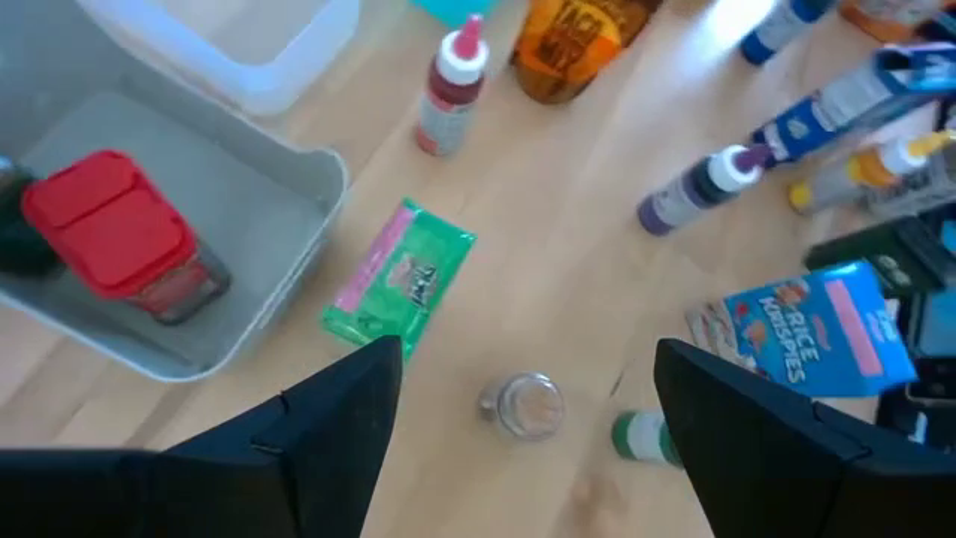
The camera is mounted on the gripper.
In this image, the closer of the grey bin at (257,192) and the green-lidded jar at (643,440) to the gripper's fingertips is the green-lidded jar.
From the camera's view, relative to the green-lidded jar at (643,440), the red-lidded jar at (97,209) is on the left.
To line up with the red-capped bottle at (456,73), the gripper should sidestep left.
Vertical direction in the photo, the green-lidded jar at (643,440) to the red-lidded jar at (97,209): up.
